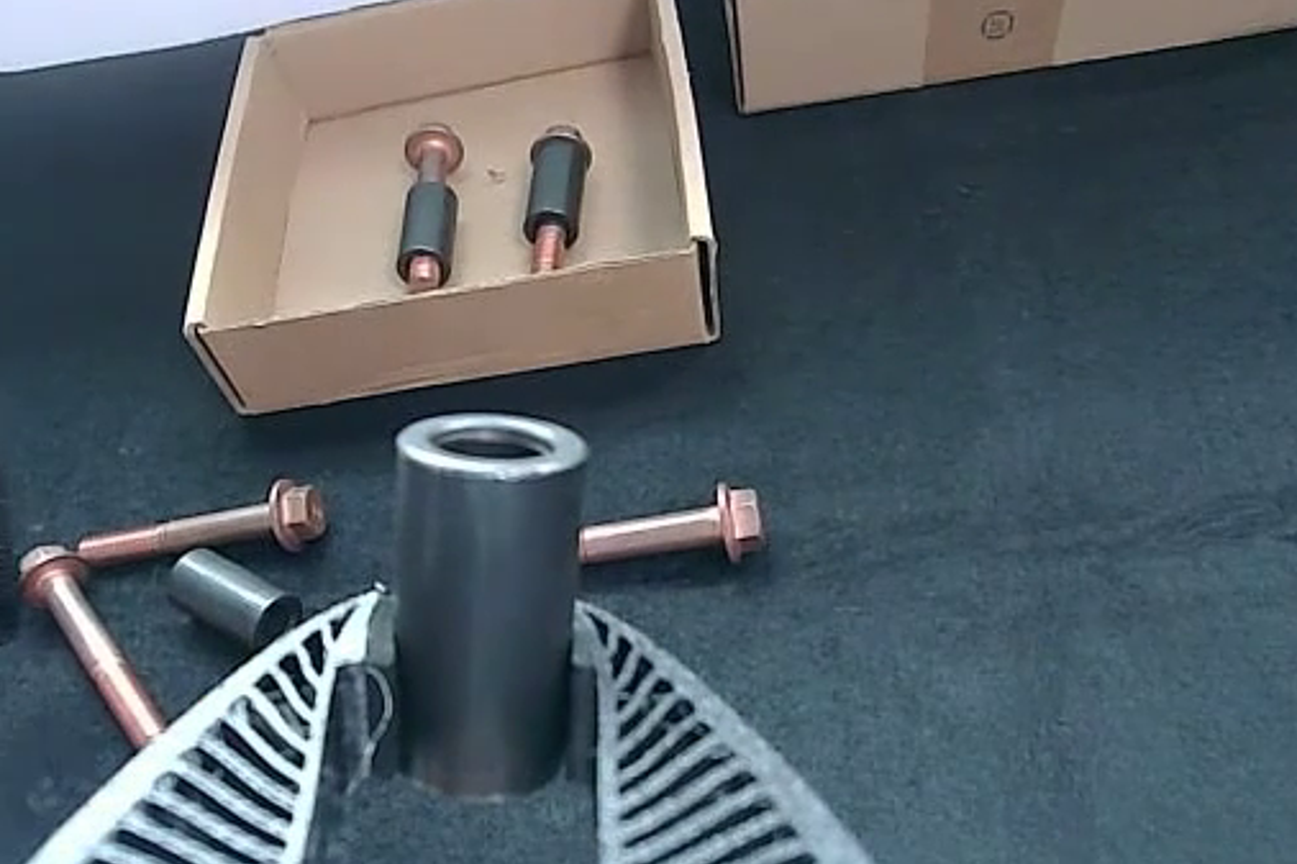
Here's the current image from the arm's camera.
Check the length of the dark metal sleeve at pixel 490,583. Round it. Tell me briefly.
0.04 m end to end.
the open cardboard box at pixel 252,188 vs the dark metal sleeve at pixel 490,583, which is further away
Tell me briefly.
Probably the open cardboard box.
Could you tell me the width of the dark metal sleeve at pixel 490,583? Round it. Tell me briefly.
roughly 0.02 m
